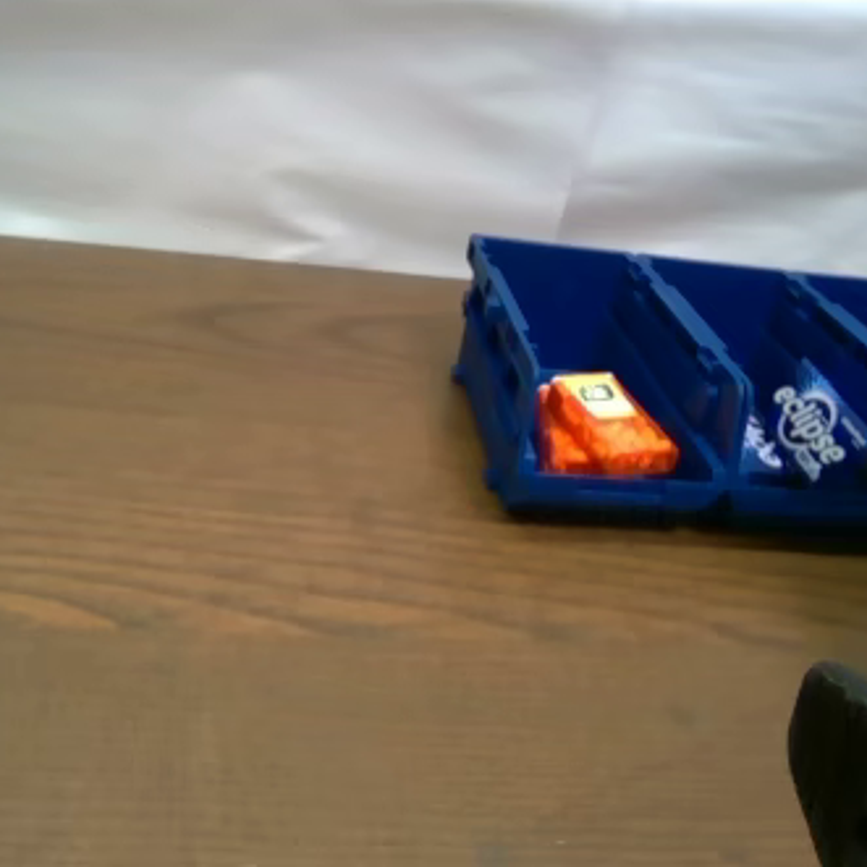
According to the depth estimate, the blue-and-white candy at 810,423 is 418 millimetres from the camera.
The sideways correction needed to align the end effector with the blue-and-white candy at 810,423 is 201 millimetres right.
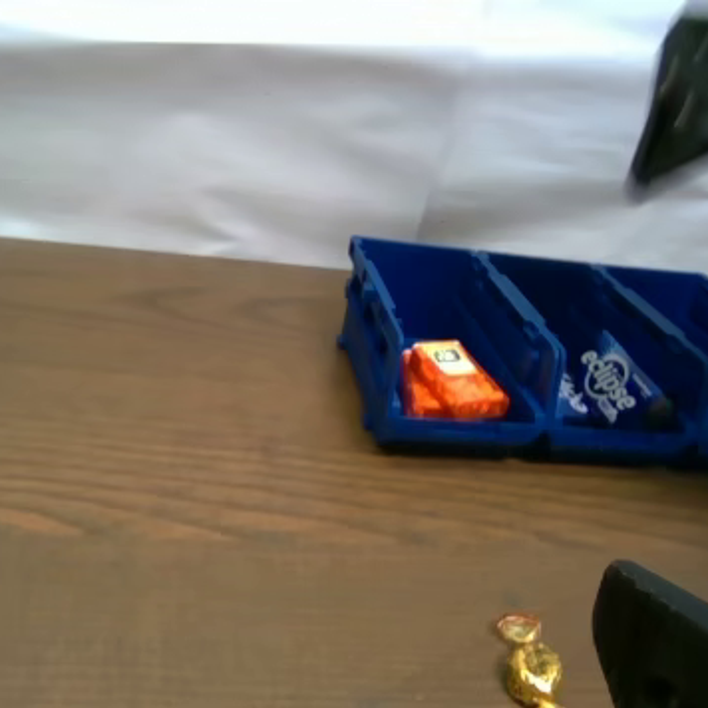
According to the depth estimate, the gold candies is 279 millimetres from the camera.
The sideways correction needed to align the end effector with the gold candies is 105 millimetres right.
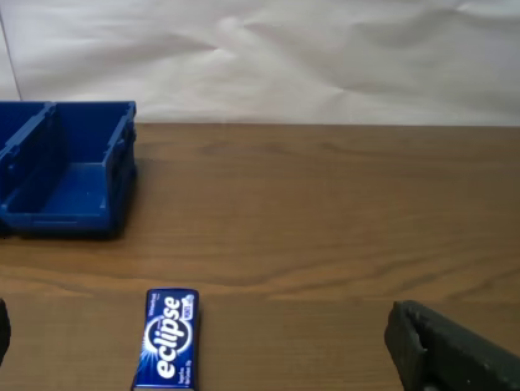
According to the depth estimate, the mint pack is 258 millimetres from the camera.
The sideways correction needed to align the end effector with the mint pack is 23 millimetres left.
